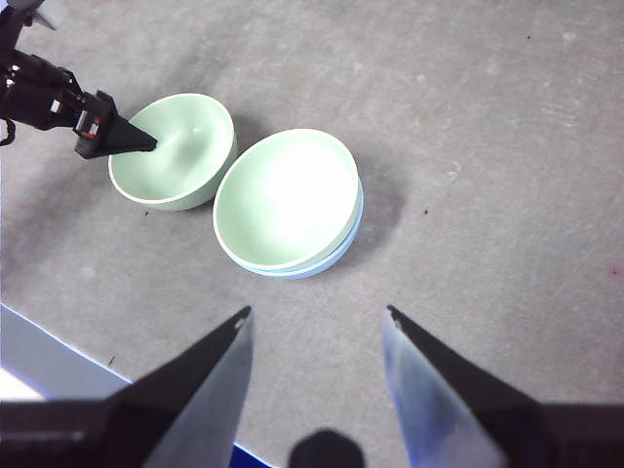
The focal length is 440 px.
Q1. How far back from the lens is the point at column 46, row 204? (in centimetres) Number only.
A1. 51.8

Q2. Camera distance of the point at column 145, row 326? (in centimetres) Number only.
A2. 42.4

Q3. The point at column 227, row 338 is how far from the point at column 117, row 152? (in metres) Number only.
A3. 0.397

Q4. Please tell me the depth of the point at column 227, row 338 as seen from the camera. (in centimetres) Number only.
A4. 10.5

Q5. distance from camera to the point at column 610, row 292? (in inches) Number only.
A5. 13.8

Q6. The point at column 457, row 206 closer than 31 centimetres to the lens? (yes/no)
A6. No

